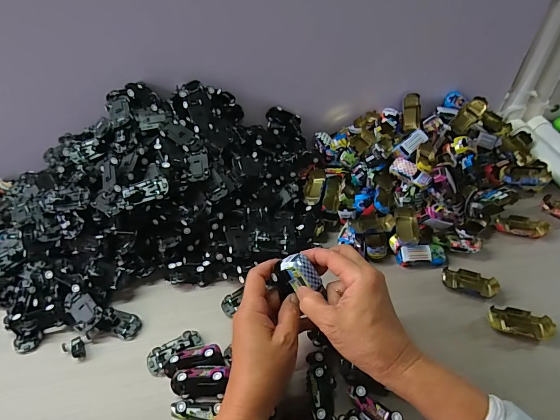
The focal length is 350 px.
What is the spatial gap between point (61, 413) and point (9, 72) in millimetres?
1168

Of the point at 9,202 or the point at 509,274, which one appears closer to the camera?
the point at 509,274

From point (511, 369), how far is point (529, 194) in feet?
0.918

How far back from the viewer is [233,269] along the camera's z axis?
455 millimetres

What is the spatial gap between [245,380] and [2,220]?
0.465 m

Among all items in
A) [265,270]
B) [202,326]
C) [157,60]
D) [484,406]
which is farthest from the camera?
[157,60]

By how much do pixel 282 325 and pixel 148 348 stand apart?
0.605 ft

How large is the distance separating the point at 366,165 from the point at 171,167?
0.285 meters

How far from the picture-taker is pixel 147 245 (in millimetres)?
465

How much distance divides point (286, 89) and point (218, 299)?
54.9 centimetres

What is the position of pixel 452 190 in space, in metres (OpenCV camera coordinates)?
(0.233, -0.027, 0.470)

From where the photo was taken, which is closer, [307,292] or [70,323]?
[307,292]

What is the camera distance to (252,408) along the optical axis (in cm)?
28.4

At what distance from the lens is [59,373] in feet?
1.300

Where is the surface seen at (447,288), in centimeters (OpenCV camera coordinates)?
(21.0, 9.8, 43.6)

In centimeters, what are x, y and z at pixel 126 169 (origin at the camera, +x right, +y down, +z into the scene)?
(-20.1, -5.3, 45.5)

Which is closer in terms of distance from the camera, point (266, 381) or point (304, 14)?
point (266, 381)

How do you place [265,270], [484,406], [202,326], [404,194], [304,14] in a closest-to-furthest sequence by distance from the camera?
[484,406]
[265,270]
[202,326]
[404,194]
[304,14]

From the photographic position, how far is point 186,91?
500mm

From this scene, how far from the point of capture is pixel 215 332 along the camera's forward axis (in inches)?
16.38

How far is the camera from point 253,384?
29.1cm

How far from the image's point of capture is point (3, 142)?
93.0 centimetres

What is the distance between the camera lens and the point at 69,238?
0.450 meters
